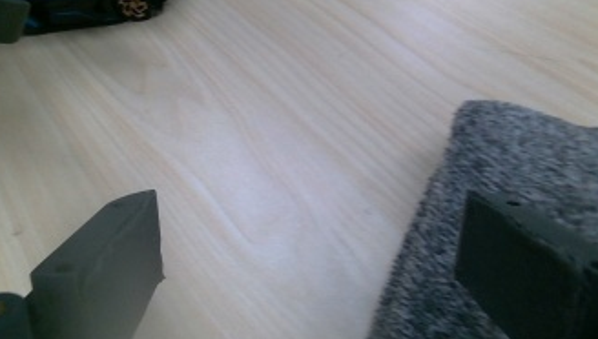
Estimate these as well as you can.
From the camera, how far is the spot at pixel [88, 48]?
Options: 5.7 inches | 9.6 inches
9.6 inches

The spot at pixel [101, 33] or the spot at pixel [316, 186]: which one is farther away from the camera?
Options: the spot at pixel [316, 186] | the spot at pixel [101, 33]
the spot at pixel [101, 33]

Find the distance between the spot at pixel [110, 239] and the camera.
Options: 1.5 inches | 10.5 inches | 5.5 inches | 2.8 inches
2.8 inches

